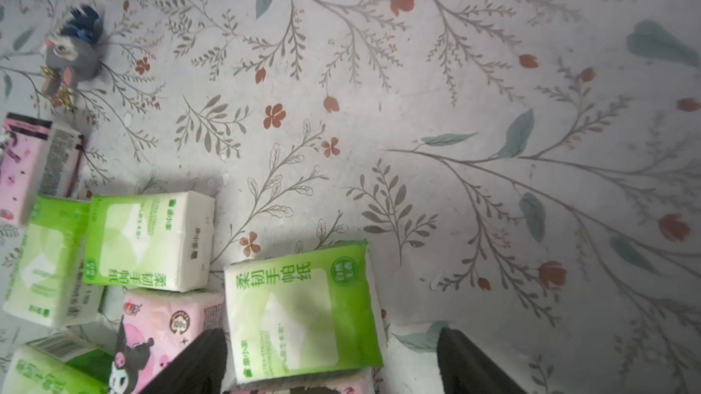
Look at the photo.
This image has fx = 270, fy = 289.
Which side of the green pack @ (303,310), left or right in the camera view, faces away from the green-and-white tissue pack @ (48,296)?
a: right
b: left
a
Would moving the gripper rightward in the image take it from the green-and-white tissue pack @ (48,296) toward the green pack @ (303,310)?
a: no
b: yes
b
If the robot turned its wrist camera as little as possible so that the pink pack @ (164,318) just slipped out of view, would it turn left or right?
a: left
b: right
b
